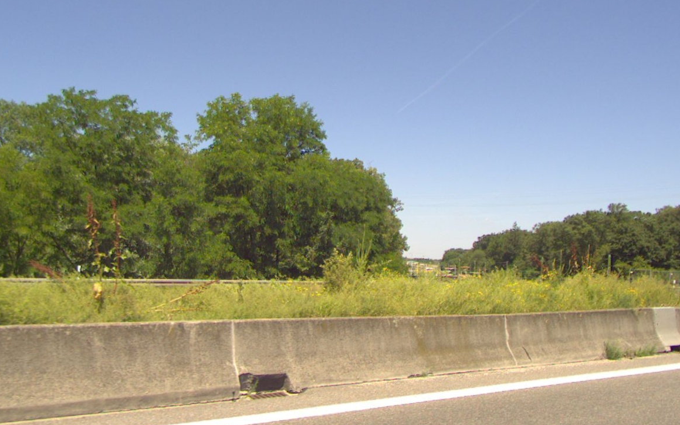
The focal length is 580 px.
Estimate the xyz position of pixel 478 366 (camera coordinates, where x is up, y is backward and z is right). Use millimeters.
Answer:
(-2330, -9293, 2140)

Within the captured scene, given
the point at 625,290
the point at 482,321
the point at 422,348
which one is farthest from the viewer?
the point at 625,290

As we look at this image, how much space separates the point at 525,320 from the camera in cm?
1046

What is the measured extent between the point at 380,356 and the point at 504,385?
1.68 metres

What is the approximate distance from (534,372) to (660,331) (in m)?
5.37

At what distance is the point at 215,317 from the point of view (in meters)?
7.19

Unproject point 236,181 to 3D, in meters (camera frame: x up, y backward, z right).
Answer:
(2.12, -40.20, -7.28)

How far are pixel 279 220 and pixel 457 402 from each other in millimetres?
33192

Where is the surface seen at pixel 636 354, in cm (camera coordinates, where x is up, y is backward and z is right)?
(-272, -1212, 575)

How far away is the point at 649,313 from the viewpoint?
12957 mm

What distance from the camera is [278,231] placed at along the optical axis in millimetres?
39573

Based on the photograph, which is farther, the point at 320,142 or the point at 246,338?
the point at 320,142

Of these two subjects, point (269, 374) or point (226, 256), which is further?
point (226, 256)

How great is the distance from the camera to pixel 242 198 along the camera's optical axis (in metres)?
37.2

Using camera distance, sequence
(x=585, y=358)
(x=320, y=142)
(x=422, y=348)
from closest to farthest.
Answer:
1. (x=422, y=348)
2. (x=585, y=358)
3. (x=320, y=142)

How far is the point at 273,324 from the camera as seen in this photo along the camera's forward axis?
7355 mm

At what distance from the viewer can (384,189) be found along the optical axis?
4552cm

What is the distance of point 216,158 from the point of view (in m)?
42.4

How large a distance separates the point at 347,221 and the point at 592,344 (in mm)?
31497

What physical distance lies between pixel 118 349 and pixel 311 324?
2620mm

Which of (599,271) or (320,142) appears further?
(320,142)

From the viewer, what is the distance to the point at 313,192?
39831 millimetres

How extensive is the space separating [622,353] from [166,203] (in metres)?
25.5
